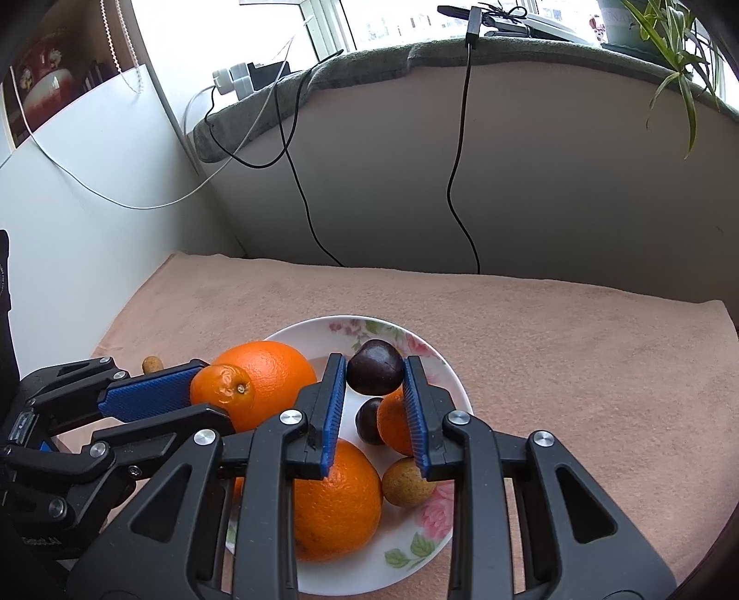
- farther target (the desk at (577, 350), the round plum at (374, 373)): The desk.
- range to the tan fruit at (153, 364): 239 millimetres.
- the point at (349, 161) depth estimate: 341 millimetres.
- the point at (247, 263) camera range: 341 millimetres.
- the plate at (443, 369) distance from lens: 149 millimetres.
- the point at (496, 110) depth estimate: 229 millimetres.
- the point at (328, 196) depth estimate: 394 millimetres.
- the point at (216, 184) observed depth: 482 millimetres.
